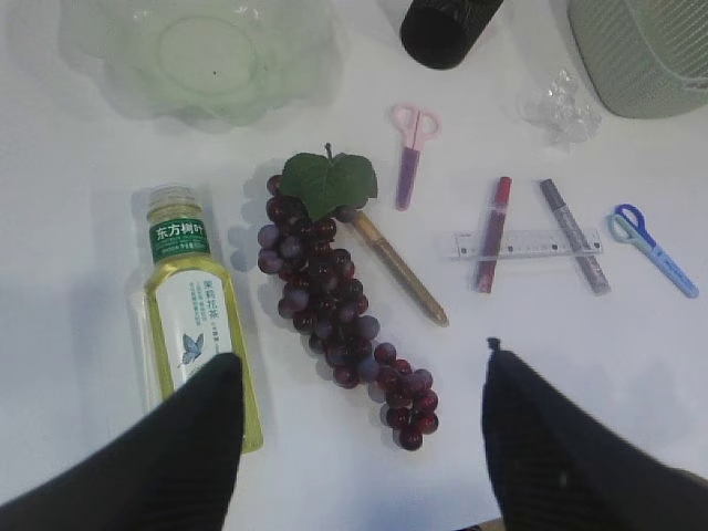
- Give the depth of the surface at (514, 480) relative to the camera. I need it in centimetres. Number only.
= 10.2
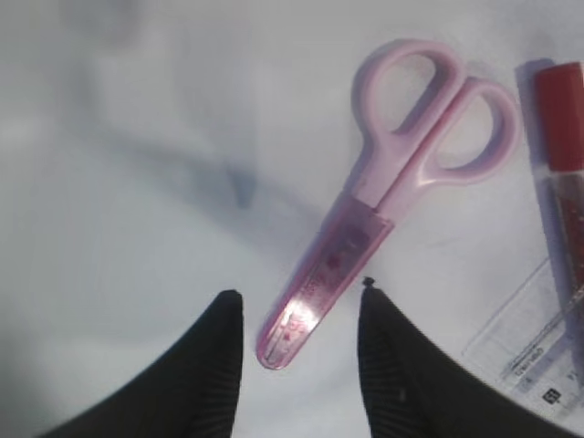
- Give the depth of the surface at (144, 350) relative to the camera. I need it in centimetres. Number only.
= 16.4
